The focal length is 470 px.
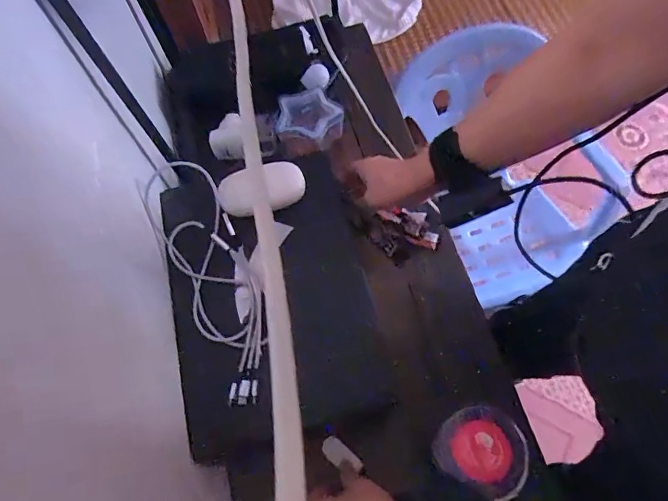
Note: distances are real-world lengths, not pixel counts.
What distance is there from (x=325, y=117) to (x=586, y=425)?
0.921 m

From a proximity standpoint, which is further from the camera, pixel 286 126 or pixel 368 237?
pixel 368 237

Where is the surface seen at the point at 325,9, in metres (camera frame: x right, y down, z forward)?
(-0.021, -0.618, 1.194)

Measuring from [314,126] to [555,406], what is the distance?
88.9 cm

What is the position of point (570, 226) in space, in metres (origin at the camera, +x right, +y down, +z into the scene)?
(0.481, -0.048, 0.946)

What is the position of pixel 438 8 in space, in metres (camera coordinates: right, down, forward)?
(0.272, -0.631, 1.215)

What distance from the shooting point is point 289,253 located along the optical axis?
59.2cm

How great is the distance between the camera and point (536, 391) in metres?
1.084

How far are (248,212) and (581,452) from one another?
0.925 m

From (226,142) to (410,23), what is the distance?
72.1 cm

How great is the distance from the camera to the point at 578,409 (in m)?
1.051

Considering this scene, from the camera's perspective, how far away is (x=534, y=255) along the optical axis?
3.177 feet

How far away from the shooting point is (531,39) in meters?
0.835

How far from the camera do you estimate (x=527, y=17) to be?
1306 millimetres

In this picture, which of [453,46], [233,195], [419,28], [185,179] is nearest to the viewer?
[233,195]

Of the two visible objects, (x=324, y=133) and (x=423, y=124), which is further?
(x=423, y=124)

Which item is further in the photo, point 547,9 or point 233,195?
point 547,9

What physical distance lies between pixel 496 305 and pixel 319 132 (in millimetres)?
546

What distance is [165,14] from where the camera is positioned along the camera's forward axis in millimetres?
598

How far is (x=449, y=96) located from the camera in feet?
2.863

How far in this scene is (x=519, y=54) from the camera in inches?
33.52

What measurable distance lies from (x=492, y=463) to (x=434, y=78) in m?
0.654

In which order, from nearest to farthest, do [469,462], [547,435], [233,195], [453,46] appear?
[469,462], [233,195], [453,46], [547,435]
